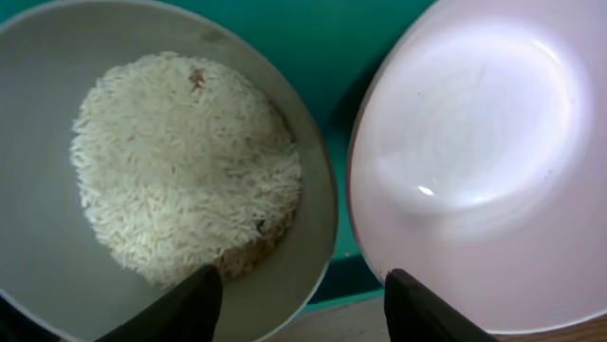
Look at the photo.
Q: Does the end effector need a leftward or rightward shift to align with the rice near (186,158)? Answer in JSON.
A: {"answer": "left"}
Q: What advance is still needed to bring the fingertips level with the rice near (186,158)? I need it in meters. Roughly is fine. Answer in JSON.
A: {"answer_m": 0.05}
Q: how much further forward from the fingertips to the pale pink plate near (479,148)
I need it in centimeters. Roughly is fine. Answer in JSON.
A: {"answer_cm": 5}
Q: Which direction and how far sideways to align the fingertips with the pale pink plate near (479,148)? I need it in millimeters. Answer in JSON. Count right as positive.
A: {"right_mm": 76}
